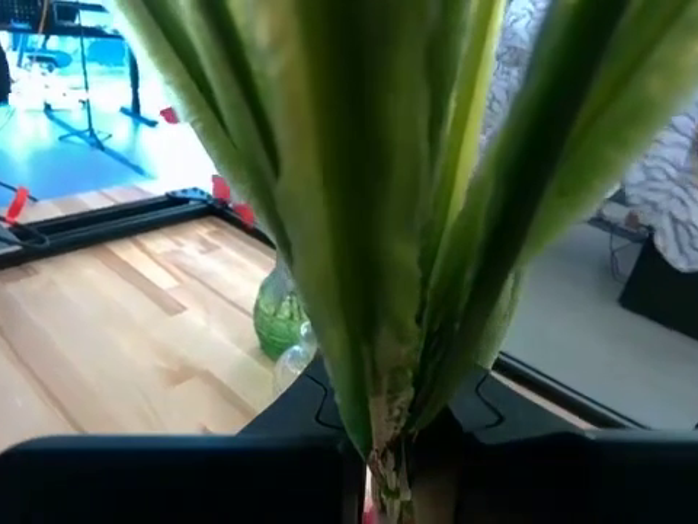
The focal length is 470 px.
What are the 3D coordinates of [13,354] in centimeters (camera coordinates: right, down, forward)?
(-31.8, 8.8, 44.2)

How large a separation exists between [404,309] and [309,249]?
0.054 feet

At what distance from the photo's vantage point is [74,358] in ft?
1.476

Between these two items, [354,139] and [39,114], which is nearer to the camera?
[354,139]

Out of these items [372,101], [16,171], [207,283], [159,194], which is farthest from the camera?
[16,171]

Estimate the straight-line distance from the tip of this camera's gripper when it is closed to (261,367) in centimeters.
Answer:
39.1

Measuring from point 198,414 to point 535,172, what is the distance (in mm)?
411

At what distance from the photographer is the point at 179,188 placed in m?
0.814

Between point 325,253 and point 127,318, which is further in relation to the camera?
point 127,318

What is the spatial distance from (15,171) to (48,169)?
18.2cm

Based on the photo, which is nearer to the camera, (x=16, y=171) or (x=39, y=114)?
(x=16, y=171)

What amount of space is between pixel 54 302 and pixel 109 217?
0.210 metres

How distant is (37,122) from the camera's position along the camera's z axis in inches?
146.30

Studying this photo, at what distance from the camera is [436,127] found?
61 millimetres

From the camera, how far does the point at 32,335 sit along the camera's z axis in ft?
1.541

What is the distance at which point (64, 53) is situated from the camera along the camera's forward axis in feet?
11.944

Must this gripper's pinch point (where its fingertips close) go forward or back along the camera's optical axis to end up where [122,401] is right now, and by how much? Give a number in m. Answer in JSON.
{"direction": "forward", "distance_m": 0.304}

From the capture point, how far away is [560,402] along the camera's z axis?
486 mm

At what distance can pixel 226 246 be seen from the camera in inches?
27.33

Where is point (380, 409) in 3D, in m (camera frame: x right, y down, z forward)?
(0.005, 0.023, 0.074)

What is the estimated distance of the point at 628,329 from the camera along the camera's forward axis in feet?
7.650

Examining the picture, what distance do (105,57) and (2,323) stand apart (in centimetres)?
417.0

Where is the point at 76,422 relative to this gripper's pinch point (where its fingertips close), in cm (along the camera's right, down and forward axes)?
(-23.4, 11.5, 27.6)

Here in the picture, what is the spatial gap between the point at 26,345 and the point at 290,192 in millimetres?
505

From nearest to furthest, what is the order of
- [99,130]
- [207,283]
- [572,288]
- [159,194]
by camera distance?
[207,283] → [159,194] → [572,288] → [99,130]

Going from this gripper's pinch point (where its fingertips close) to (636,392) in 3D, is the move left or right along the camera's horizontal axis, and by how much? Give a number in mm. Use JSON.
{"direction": "right", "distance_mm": 1159}

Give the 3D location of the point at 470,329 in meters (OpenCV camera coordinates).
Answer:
(0.018, 0.010, 0.070)
